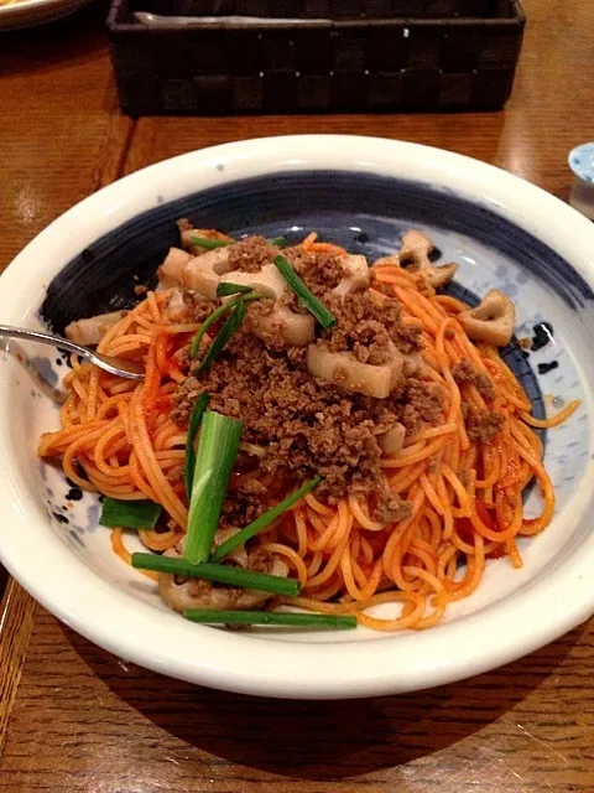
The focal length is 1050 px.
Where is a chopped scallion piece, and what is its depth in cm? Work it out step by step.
Pixel: (218, 574)
Edge pixels: (133, 559), (300, 589)
Span in pixels = sqrt((300 - 133)**2 + (589 - 559)**2) = 170 px
Actual span ~ 5.9 cm
Depth = focal length * actual span / span in pixels = 1050 * 5.9 / 170 = 36.4 cm
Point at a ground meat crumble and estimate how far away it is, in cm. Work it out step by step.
Pixel: (251, 254)
Edge pixels: (229, 260), (277, 248)
Span in pixels = sqrt((277 - 229)**2 + (260 - 248)**2) = 49 px
Actual span ~ 2.0 cm
Depth = focal length * actual span / span in pixels = 1050 * 2.0 / 49 = 42.9 cm
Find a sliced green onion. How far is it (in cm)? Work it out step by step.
Pixel: (272, 618)
Edge pixels: (183, 615), (355, 622)
Span in pixels = sqrt((355 - 183)**2 + (622 - 615)**2) = 172 px
Actual span ~ 5.9 cm
Depth = focal length * actual span / span in pixels = 1050 * 5.9 / 172 = 36.0 cm
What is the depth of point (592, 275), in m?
0.429
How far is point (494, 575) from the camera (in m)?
0.386
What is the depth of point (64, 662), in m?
0.377
